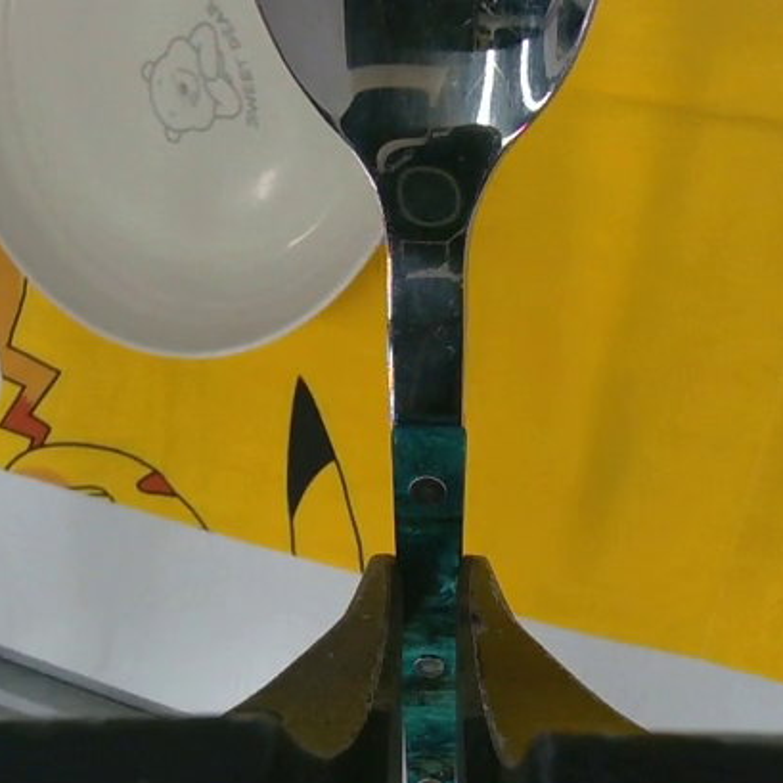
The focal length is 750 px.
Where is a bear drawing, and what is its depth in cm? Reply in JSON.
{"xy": [194, 94], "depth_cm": 27.8}
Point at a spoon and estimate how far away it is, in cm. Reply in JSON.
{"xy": [427, 85], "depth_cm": 9.5}
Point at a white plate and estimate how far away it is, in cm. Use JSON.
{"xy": [146, 157], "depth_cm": 29.0}
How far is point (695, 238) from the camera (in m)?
0.244
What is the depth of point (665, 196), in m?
0.243
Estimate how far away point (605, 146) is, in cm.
24.4
